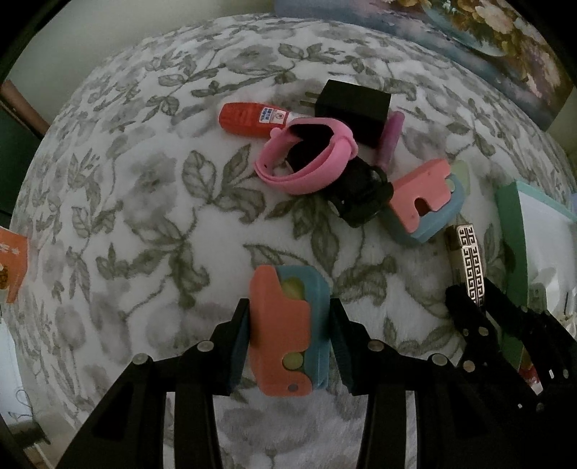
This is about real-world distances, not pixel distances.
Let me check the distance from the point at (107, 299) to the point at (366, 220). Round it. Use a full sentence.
In the real scene, the point at (107, 299) and the point at (366, 220) are separated by 0.19 m, point to point.
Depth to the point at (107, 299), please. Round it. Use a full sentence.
From the lens, the point at (107, 299) is about 0.13 m away.
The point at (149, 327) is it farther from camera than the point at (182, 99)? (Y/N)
N
